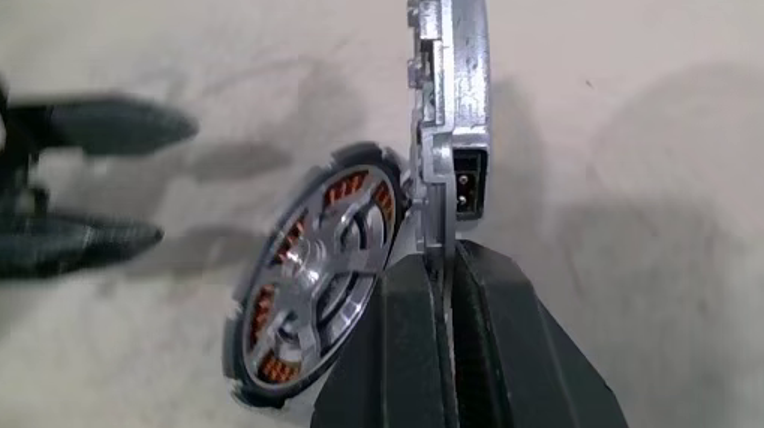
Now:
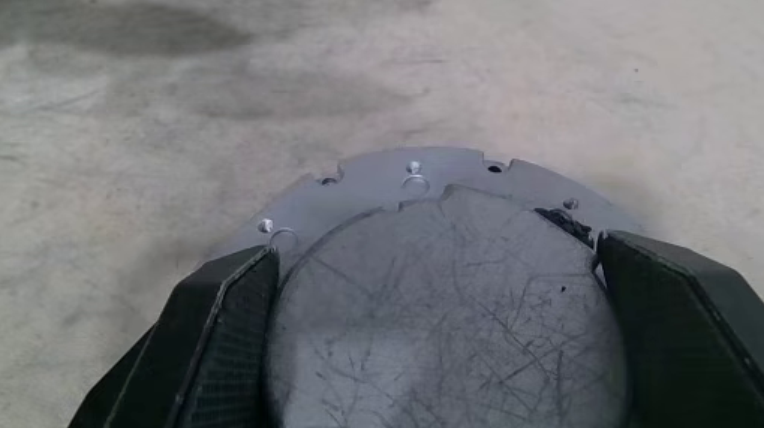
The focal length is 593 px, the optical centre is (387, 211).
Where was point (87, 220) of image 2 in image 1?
hidden
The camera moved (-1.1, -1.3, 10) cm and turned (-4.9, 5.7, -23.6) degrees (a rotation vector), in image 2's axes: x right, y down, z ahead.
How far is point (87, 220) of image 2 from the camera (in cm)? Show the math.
Match in image 1: hidden, so can't triangulate
Depth by eye ≈ 15.1 cm
